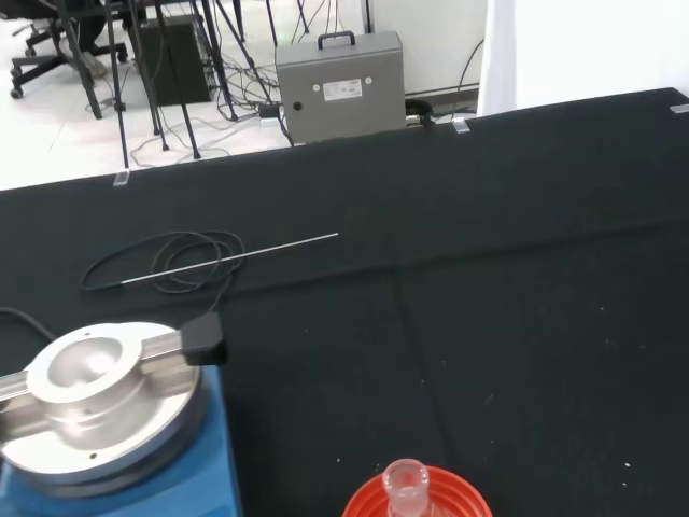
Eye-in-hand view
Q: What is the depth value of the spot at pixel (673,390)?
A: around 0.534 meters
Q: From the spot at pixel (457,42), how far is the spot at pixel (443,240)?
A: around 1.964 meters
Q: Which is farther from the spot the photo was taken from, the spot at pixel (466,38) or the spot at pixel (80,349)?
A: the spot at pixel (466,38)
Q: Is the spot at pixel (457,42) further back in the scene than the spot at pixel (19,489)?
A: yes
